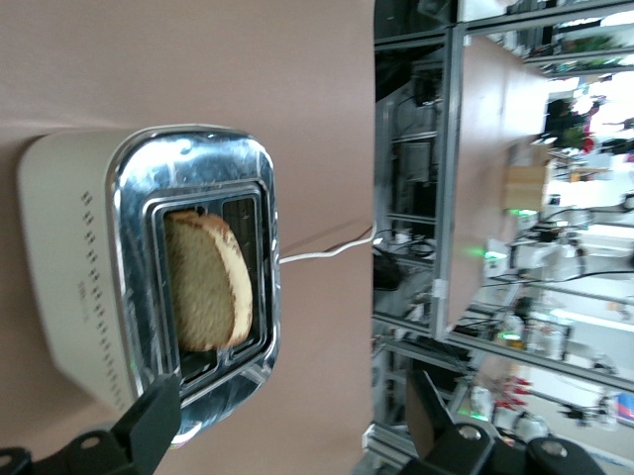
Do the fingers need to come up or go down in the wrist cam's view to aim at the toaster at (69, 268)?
up
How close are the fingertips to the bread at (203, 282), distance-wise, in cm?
13.5 cm
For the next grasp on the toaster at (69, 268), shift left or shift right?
left
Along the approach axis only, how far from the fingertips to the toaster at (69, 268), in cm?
12.5 cm
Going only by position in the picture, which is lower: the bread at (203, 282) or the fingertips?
the fingertips
